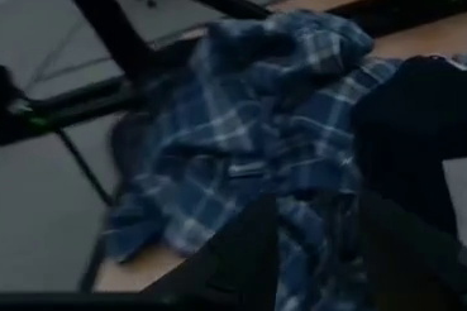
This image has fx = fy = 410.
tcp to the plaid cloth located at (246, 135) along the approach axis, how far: 21.4 cm
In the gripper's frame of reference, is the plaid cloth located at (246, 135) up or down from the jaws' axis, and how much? Down: 5.8 cm
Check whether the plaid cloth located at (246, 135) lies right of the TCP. Nope
